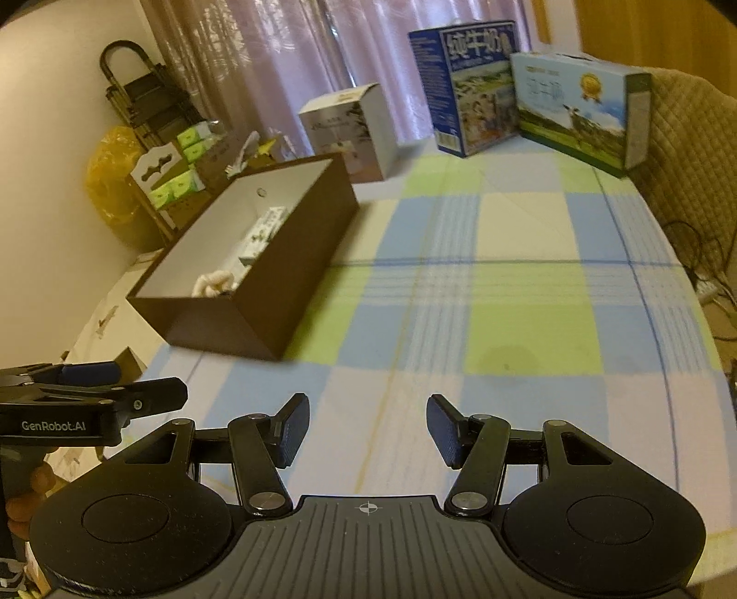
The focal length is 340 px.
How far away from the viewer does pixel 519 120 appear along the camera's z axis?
61.7 cm

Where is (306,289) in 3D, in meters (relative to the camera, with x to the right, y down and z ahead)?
(-0.083, -0.038, 0.460)

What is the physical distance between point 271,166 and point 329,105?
158mm

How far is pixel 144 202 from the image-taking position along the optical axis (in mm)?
1257

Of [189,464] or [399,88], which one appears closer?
[189,464]

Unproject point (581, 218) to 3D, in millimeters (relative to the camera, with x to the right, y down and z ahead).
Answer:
(320, -149, 430)

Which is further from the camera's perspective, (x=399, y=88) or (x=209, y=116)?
(x=209, y=116)

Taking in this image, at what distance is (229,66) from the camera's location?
1375 millimetres

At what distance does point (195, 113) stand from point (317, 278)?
1931 millimetres

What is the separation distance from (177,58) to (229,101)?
19.50 inches

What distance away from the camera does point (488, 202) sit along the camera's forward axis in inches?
20.13

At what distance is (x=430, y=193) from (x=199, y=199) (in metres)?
1.03

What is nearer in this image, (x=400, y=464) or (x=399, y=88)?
(x=400, y=464)

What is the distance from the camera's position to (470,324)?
37.3cm

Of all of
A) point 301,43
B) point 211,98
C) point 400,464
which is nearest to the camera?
point 400,464

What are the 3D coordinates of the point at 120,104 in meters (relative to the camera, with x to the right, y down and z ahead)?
(-1.302, -1.120, 1.192)

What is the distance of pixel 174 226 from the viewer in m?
1.37

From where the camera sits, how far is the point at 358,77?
1335 millimetres

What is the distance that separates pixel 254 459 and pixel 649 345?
15.19 inches

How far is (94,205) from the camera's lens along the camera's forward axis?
1233 mm

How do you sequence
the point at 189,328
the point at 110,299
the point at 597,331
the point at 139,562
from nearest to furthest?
the point at 139,562 < the point at 597,331 < the point at 189,328 < the point at 110,299

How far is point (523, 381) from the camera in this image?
1.003ft
